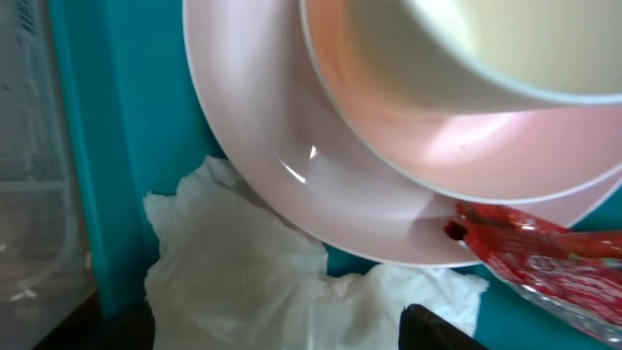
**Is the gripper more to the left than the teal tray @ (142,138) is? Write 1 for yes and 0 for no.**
0

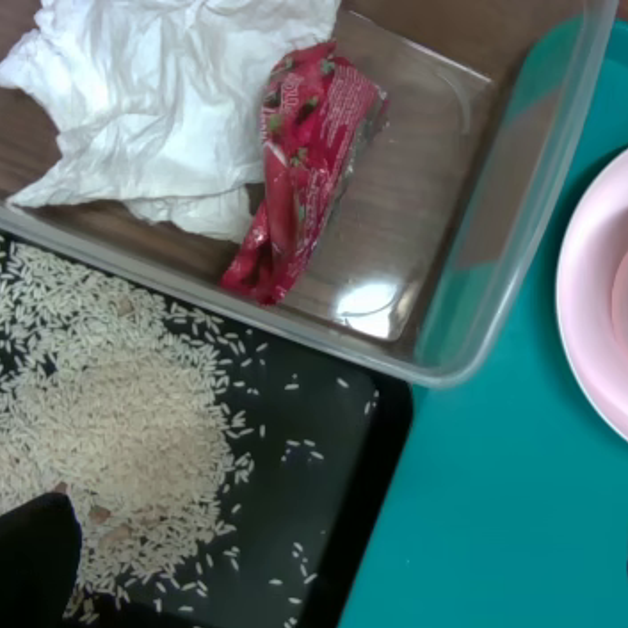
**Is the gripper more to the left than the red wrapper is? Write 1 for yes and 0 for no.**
0

